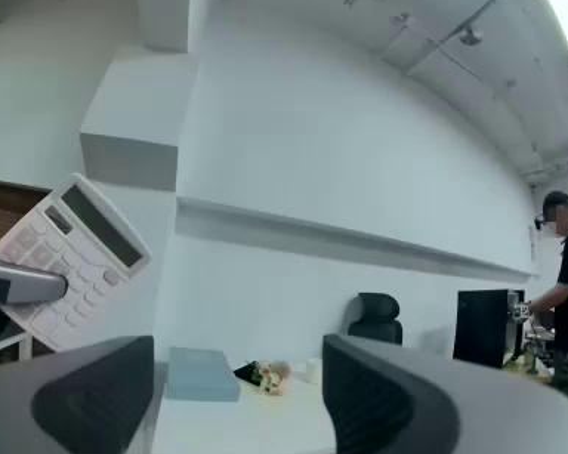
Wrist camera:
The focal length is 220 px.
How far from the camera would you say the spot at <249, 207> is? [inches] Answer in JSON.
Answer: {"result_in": 39.0}
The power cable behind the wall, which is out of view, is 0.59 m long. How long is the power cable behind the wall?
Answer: 0.59 m
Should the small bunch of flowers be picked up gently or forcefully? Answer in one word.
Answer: Gently
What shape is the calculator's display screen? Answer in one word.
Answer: Rectangular
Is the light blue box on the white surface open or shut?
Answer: It looks shut
